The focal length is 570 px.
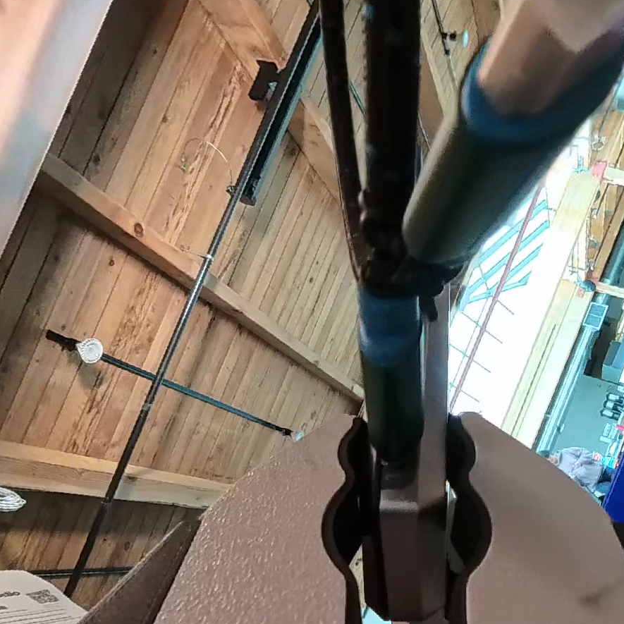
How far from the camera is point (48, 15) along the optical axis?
190.4cm

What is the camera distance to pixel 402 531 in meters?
0.100

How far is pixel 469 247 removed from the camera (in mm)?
78

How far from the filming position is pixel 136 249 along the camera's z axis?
10.697 feet

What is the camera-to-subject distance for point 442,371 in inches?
4.19

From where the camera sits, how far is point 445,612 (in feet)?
0.483

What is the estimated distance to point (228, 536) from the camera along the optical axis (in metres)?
0.088

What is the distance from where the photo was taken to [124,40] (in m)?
3.171

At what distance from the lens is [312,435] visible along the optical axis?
0.116m
